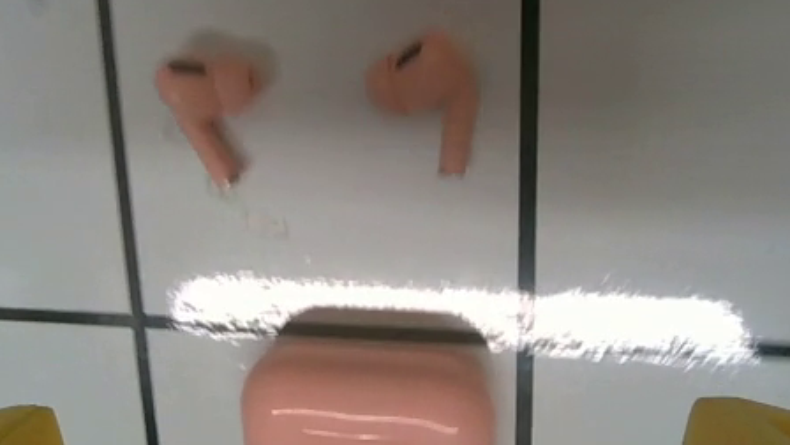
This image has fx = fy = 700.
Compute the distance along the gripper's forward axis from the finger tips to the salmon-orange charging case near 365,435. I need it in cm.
4.7 centimeters.
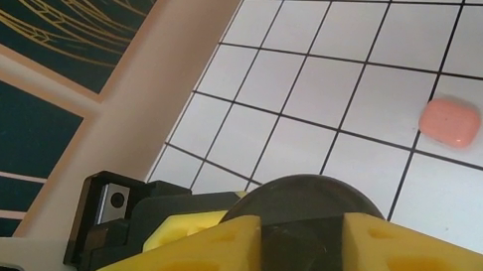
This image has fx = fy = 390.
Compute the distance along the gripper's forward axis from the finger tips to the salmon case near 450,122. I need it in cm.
28.7 centimeters.
